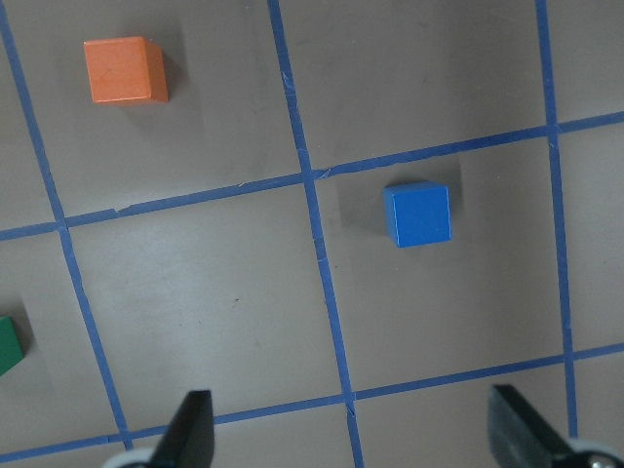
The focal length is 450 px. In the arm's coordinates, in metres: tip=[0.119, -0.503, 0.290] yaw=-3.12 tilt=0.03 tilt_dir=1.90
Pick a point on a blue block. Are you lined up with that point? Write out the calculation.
Blue block: pixel (419, 214)
Going straight down, the gripper lands at: (324, 252)
Gap right in the picture ~ 0.081 m
Gap up in the picture ~ 0.041 m
Picture right, in the arm's axes = (cos(yaw), sin(yaw)) = (cos(-3.12), sin(-3.12)) = (-1.000, -0.022)
Picture up, in the arm's axes = (-sin(yaw), cos(yaw)) = (0.022, -1.000)
Move = gap right * picture right + gap up * picture up = 0.081 * (-1.000, -0.022) + 0.041 * (0.022, -1.000) = (-0.080, -0.043) m
New position = tip + move = (0.119, -0.503) + (-0.080, -0.043) = (0.039, -0.546) m
Distance to move = sqrt((-0.080)**2 + (-0.043)**2) = 0.091 m
Lined up (within 0.02 m)? 0.091 >= 0.02, so no
